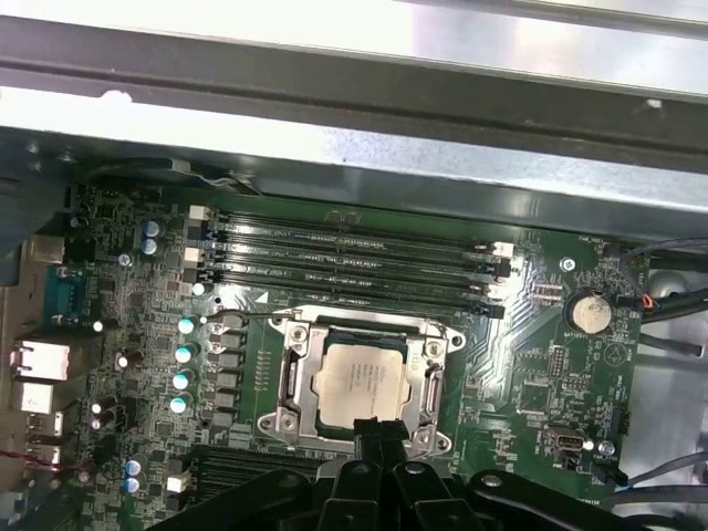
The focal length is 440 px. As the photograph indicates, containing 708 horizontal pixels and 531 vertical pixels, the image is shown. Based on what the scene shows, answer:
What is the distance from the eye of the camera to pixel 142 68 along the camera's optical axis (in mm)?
78

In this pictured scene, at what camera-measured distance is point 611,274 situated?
0.232 meters

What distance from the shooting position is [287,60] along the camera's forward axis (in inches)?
3.05

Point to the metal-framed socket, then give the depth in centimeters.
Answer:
(291, 381), 22.9 centimeters

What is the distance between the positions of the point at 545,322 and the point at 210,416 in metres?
0.187

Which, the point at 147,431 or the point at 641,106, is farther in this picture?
the point at 147,431

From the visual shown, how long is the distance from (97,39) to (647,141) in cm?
10.1

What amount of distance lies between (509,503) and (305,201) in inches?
6.58

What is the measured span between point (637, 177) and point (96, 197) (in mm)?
242

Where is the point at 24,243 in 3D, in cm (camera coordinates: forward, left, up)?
(20.2, 15.4, 1.3)

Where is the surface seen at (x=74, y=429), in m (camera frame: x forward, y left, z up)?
(0.230, 0.149, -0.084)

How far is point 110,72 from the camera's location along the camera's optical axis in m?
0.078

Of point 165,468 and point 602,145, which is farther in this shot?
point 165,468

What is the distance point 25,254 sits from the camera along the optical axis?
204 millimetres

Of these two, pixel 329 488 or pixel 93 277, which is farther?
pixel 93 277

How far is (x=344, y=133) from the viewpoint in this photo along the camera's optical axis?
79 millimetres

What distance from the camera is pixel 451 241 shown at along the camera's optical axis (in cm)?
22.8

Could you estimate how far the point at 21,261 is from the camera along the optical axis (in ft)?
0.660
